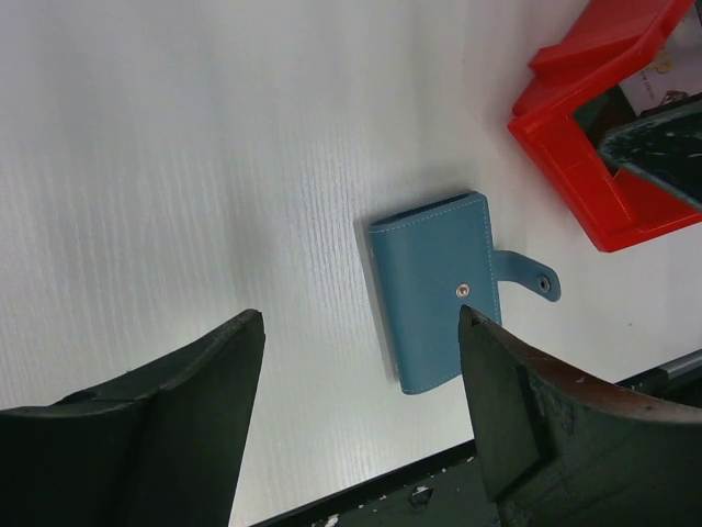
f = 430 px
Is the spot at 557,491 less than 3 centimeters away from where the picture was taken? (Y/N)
N
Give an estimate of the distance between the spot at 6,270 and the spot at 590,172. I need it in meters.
Around 0.288 meters
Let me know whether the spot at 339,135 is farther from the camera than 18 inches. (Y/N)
N
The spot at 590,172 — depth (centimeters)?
Around 24.0 centimeters
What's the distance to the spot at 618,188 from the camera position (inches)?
Around 9.7 inches
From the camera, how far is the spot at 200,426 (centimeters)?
Around 9.2 centimeters
